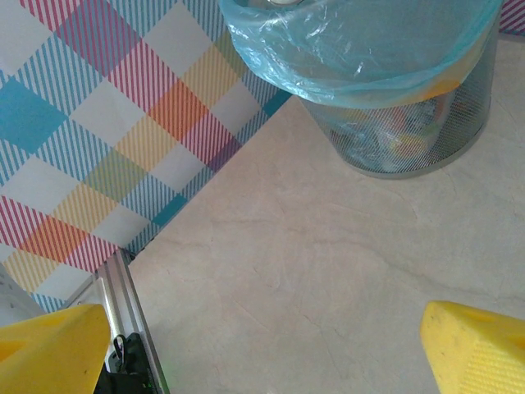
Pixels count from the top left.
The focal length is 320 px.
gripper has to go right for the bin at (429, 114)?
yep
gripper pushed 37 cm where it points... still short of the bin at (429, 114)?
nope
